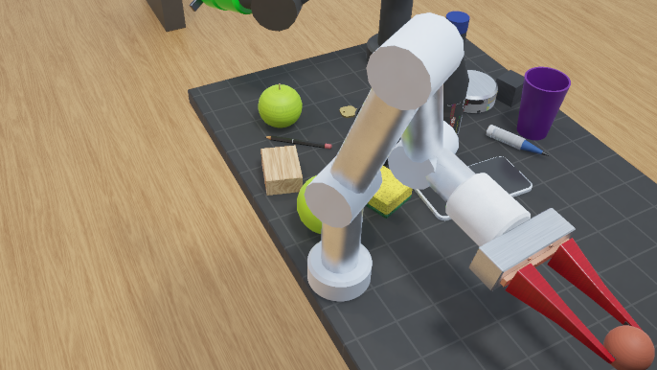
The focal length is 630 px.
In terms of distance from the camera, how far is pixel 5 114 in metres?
2.489

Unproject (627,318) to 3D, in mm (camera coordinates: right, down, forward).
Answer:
(285, 127, 613)

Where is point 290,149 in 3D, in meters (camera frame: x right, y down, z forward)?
(-0.055, -0.052, 0.919)

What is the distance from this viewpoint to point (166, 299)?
1.867m

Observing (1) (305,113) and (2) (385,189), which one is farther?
(1) (305,113)

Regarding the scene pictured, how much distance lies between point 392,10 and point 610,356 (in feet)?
2.195

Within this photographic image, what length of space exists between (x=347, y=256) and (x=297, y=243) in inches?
4.56

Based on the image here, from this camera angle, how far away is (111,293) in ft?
6.156

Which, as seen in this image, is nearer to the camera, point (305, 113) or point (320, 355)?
point (305, 113)

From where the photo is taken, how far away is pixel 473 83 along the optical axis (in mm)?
1041

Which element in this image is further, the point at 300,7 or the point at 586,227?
the point at 300,7

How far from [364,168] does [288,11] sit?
39.1 cm

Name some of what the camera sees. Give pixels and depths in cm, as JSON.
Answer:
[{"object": "cup", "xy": [541, 101], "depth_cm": 93.4}, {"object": "ball", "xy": [629, 349], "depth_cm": 57.5}, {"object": "marker", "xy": [512, 140], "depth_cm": 96.8}, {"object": "block", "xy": [282, 170], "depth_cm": 88.6}]

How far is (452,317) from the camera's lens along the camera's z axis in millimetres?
749

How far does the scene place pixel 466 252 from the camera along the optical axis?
823mm

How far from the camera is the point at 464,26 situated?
0.799m

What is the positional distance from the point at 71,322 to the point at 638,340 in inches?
63.21

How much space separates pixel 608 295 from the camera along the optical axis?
0.625 m
